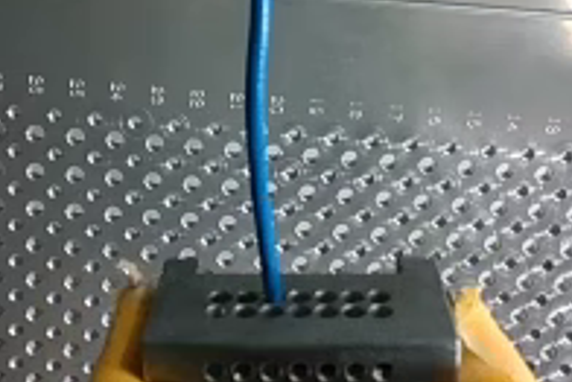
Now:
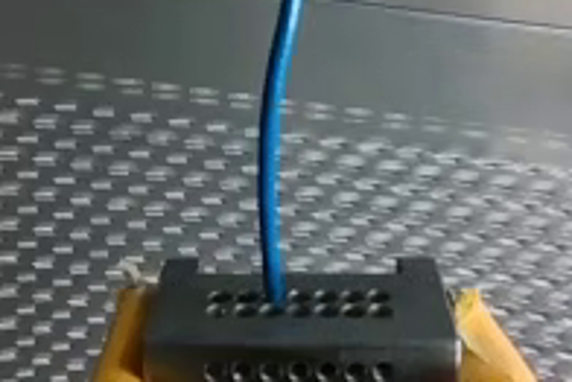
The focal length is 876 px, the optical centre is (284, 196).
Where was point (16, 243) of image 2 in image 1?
out of view
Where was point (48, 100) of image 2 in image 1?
out of view
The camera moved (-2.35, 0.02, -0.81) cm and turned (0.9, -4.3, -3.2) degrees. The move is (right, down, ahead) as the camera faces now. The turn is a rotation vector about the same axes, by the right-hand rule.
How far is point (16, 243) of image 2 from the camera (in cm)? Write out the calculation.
Same point in image 1: out of view, so can't triangulate
Estimated depth ≈ 48.7 cm
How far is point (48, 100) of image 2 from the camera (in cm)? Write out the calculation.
Same point in image 1: out of view, so can't triangulate
Estimated depth ≈ 46.1 cm
